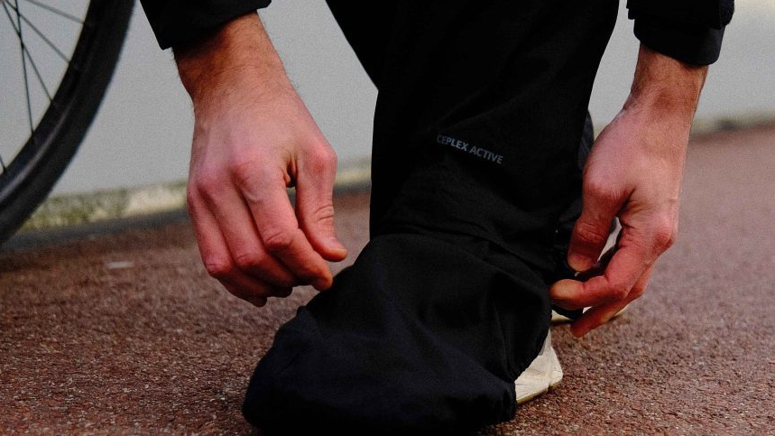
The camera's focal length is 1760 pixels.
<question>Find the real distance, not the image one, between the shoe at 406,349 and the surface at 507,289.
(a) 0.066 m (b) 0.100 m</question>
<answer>b</answer>
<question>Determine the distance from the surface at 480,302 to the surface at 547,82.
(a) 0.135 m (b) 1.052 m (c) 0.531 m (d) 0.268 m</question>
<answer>a</answer>
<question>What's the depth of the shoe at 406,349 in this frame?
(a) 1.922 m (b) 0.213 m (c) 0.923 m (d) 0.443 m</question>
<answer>c</answer>
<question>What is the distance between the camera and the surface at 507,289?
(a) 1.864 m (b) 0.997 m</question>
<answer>b</answer>
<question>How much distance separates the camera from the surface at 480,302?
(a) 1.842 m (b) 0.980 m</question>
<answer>b</answer>
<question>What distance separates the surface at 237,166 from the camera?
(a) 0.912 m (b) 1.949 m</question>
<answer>a</answer>
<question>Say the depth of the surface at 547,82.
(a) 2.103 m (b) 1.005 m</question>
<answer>b</answer>
